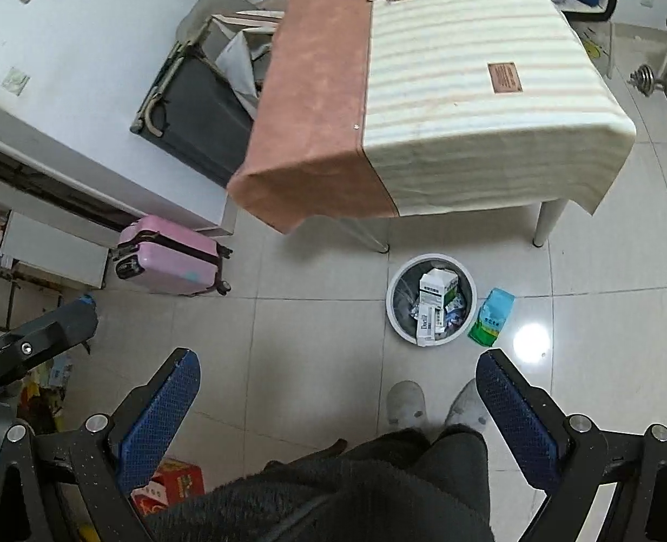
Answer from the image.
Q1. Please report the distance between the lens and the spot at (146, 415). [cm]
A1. Approximately 8.6 centimetres.

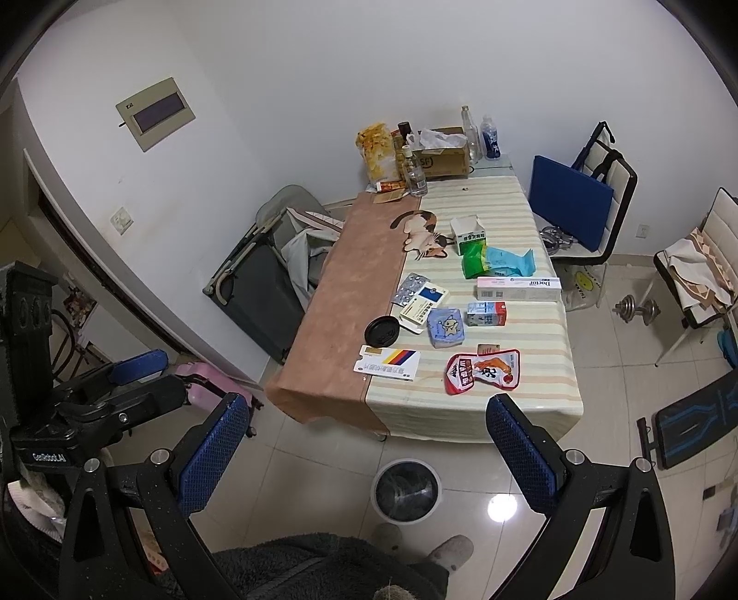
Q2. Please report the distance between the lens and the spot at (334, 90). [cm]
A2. Approximately 91.3 centimetres.

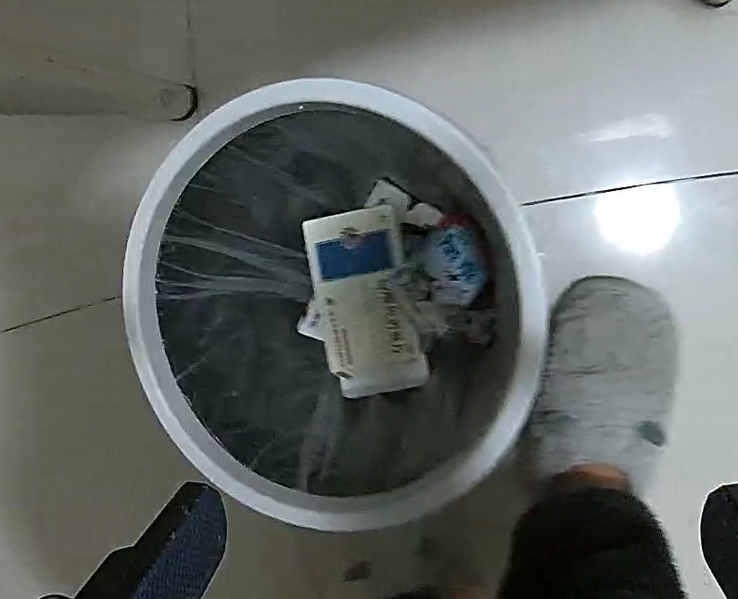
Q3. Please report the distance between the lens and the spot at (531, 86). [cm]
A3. Approximately 47.6 centimetres.

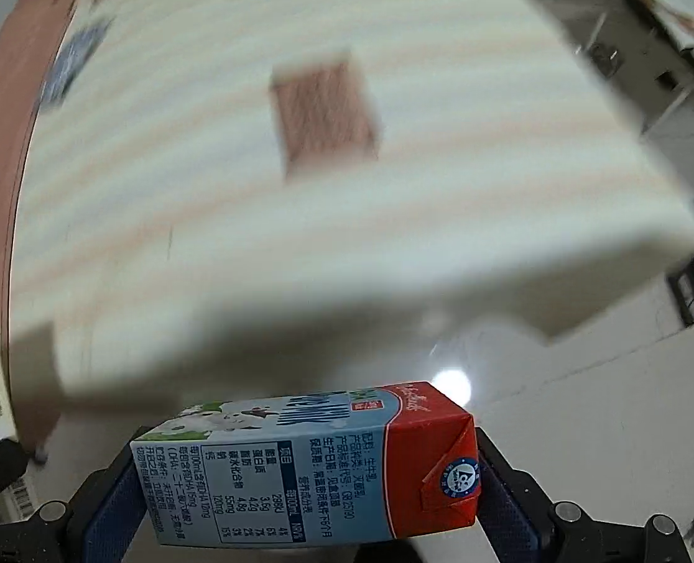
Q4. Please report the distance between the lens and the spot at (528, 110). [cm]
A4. Approximately 16.5 centimetres.

